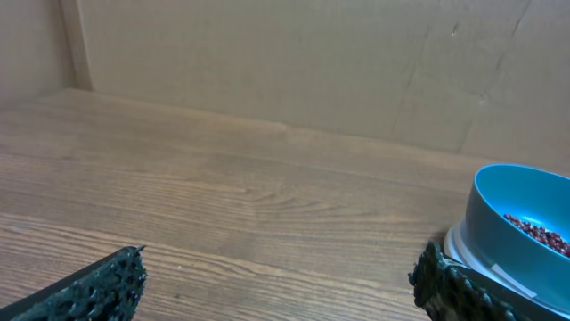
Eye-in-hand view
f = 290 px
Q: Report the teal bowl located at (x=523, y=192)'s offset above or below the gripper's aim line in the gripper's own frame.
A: 111 millimeters down.
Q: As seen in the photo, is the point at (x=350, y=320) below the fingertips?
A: Yes.
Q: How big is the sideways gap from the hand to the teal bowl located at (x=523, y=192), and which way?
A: 283 millimeters to the right.
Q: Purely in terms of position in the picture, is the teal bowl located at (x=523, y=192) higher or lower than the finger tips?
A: Higher.
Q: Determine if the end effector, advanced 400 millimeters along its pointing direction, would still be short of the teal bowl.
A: No.
